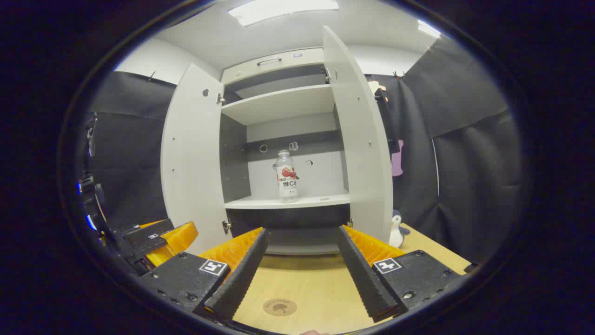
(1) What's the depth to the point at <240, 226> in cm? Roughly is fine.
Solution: Around 62 cm
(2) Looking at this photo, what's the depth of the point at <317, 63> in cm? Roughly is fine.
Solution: Around 45 cm
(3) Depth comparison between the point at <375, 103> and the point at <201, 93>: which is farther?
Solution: The point at <201, 93>
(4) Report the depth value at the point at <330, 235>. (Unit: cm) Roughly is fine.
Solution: Around 60 cm
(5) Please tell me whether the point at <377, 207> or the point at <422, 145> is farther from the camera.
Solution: The point at <422, 145>
